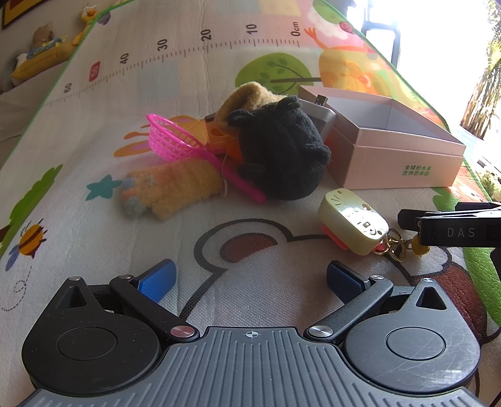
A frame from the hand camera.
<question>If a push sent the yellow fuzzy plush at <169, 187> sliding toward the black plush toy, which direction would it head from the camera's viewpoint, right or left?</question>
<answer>Right</answer>
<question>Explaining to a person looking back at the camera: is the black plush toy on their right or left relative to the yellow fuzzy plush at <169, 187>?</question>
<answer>Left</answer>
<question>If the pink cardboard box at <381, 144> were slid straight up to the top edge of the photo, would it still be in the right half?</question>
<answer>Yes</answer>
